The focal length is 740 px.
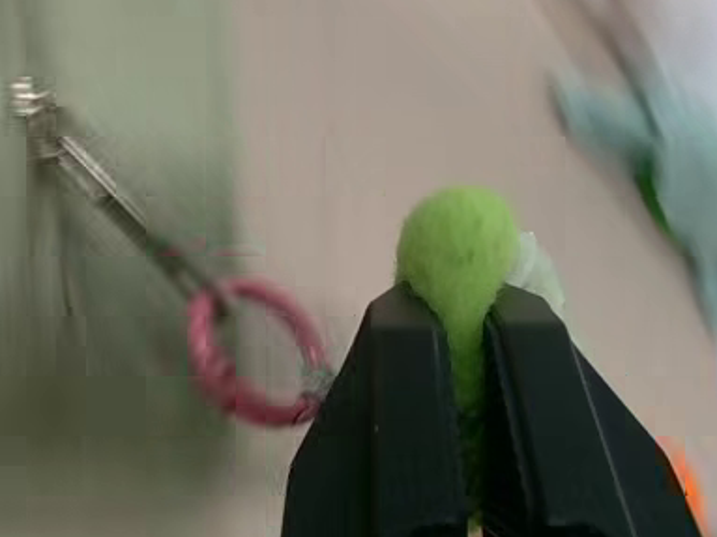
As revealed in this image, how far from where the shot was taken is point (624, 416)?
0.232 feet

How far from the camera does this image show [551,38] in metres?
0.537

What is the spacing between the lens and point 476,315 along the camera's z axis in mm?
83

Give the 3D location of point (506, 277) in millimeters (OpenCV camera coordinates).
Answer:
(18, 1, 89)

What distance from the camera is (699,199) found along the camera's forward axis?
21.79 inches

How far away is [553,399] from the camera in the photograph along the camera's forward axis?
0.229 ft

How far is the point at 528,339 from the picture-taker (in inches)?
3.01

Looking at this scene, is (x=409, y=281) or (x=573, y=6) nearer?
(x=409, y=281)

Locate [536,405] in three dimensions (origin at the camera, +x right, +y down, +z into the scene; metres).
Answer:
(0.017, 0.013, 0.069)

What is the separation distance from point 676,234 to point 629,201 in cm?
6.2

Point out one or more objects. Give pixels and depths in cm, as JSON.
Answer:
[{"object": "green plush keychain", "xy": [457, 249], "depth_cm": 8.4}]

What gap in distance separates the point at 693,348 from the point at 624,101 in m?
0.203

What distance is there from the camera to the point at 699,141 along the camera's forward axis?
550 mm

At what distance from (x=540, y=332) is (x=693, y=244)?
0.560 meters

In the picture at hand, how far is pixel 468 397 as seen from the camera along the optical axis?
82 mm
